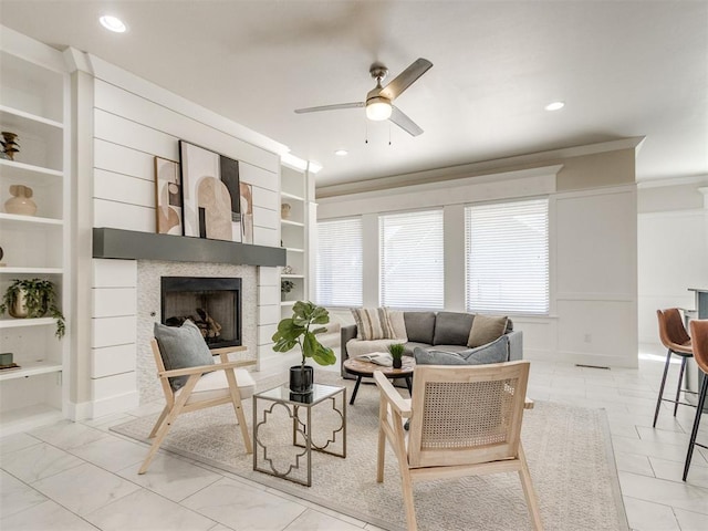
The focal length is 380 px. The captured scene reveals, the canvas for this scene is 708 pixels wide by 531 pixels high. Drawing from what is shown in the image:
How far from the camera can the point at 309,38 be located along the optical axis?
9.05 feet

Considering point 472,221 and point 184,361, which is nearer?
point 184,361

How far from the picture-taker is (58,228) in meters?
3.10

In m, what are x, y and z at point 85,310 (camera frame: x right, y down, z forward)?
(-2.17, 0.36, 3.04)

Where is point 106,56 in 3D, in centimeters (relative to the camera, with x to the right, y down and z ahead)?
(-199, -168, 303)

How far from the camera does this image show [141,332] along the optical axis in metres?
3.42

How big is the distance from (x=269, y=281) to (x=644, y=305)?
21.9ft

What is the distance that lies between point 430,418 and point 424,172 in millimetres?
5182

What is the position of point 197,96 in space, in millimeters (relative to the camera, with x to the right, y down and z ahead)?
(-1538, -1658, 3695)

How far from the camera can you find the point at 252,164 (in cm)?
463

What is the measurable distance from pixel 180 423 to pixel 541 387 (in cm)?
353

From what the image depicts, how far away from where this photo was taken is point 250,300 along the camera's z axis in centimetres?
463

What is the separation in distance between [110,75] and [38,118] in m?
0.66

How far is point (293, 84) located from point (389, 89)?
3.65 feet

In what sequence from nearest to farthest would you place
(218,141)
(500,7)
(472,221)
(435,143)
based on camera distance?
(500,7) < (218,141) < (435,143) < (472,221)

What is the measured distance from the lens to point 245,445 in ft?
8.31

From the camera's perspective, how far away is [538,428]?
9.49ft

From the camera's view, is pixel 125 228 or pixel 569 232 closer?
pixel 125 228

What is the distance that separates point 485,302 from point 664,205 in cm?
398

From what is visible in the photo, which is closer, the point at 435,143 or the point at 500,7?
the point at 500,7

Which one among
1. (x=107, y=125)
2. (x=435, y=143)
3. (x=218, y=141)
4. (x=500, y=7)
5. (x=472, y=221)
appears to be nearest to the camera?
(x=500, y=7)

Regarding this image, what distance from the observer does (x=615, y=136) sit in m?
4.67

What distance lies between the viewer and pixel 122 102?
330 centimetres
